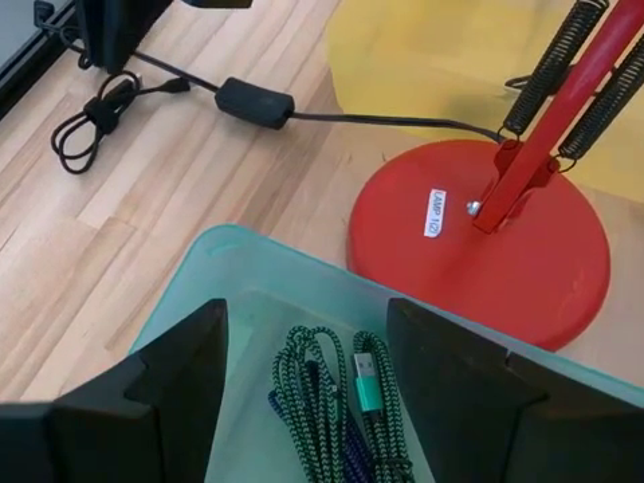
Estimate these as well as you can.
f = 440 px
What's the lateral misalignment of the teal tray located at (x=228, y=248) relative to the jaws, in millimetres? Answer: Close to 35 millimetres to the left.
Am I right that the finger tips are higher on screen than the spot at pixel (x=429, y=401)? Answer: Yes.
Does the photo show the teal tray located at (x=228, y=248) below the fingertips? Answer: No.
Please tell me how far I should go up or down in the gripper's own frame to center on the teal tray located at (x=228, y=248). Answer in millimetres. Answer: It's 29 millimetres down in the gripper's frame.
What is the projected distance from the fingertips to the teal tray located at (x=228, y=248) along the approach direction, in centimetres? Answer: About 13.1 centimetres.
